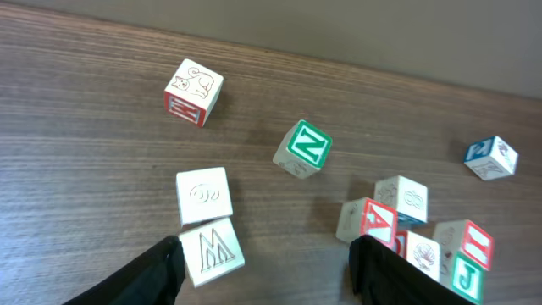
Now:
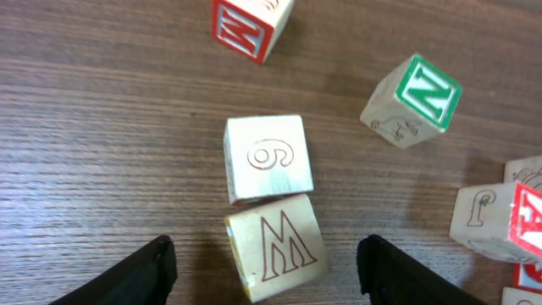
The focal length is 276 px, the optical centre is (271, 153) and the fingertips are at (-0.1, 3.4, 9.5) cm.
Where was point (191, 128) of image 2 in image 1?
[153, 176]
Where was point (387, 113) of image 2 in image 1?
[286, 158]
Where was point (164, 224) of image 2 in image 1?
[136, 243]
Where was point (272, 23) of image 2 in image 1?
[204, 107]
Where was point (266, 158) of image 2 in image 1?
[201, 196]
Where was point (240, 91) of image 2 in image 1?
[187, 148]
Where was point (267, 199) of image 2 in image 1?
[203, 222]
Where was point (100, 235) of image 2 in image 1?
[91, 255]
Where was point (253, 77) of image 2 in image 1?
[196, 137]
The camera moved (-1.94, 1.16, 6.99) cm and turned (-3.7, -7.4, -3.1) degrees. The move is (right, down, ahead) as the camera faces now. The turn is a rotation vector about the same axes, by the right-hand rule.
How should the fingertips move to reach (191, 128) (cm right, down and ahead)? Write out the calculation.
Same point in image 1: (153, 176)
Lens distortion: small
With the camera's turn undone = (153, 176) rotated by (3.7, 7.4, 3.1) degrees = (193, 152)
Parallax in y = 152 − 128 = 24 px
Pixels from centre = 152 − 153 = -1 px
Depth = (focal length × move down − pixels from centre × move ahead) ÷ parallax = (276 × 1.16 − (-1) × 6.99) ÷ 24 = (320.16 − (-6.99)) ÷ 24 = 327.15 ÷ 24 = 13.6 cm
Right of the camera = (x − centre x) × depth ÷ focal length = (191 − 271) × 13.6 ÷ 276 = -3.9 cm
Down from the camera = (y − centre y) × depth ÷ focal length = (128 − 153) × 13.6 ÷ 276 = -1.2 cm
From the fingertips = (right, down, depth) − fingertips = (-3.9, -1.2, 13.6) − (-0.1, 3.4, 9.5) = (-3.8, -4.6, 4.1) cm
Is that point where the fingertips would close? no
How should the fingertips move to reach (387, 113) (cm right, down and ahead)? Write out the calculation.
Same point in image 1: (286, 158)
Lens distortion: small
With the camera's turn undone = (286, 158) rotated by (3.7, 7.4, 3.1) degrees = (322, 142)
Parallax in x = 322 − 387 = -65 px
Pixels from centre = 322 − 271 = 51 px
Depth = (focal length × move right − pixels from centre × move ahead) ÷ parallax = (276 × (-1.94) − 51 × 6.99) ÷ (-65) = (-535.44 − 356.49) ÷ (-65) = -891.93 ÷ (-65) = 13.7 cm
Right of the camera = (x − centre x) × depth ÷ focal length = (387 − 271) × 13.7 ÷ 276 = 5.8 cm
Down from the camera = (y − centre y) × depth ÷ focal length = (113 − 153) × 13.7 ÷ 276 = -2.0 cm
From the fingertips = (right, down, depth) − fingertips = (5.8, -2.0, 13.7) − (-0.1, 3.4, 9.5) = (5.9, -5.4, 4.2) cm
Is that point where the fingertips would close? no
